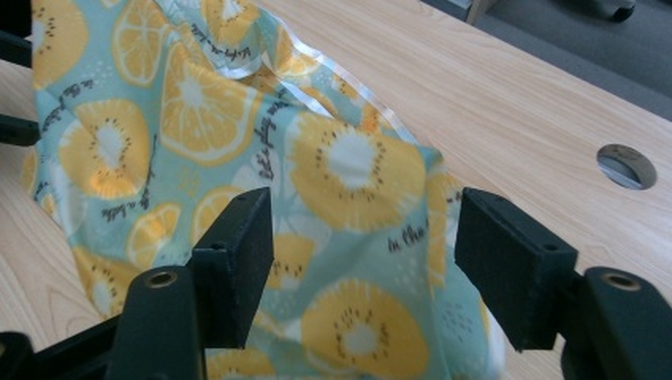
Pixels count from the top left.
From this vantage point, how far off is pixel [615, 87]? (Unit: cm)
Approximately 118.0 centimetres
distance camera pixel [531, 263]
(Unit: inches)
Approximately 2.8 inches
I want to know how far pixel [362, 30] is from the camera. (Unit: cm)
Approximately 38.9 centimetres
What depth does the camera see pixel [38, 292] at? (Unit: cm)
Approximately 23.4 centimetres
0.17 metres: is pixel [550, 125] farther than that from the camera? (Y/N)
Y
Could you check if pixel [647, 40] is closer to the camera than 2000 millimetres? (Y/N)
Y
